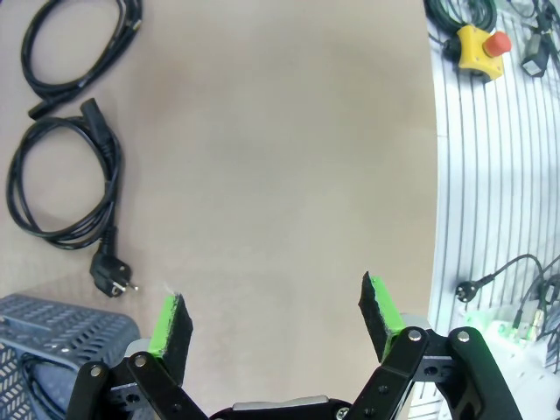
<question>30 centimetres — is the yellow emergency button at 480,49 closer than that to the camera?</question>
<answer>No</answer>
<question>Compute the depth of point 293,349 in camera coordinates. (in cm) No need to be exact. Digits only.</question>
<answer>31</answer>
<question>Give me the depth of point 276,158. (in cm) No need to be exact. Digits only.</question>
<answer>30</answer>
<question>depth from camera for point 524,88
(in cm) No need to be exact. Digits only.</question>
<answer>46</answer>
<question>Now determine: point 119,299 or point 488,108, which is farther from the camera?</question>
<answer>point 488,108</answer>
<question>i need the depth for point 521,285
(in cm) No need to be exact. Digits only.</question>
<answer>48</answer>
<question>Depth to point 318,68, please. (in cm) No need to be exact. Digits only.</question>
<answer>29</answer>
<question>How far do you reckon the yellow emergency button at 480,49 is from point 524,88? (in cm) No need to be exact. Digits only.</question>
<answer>17</answer>
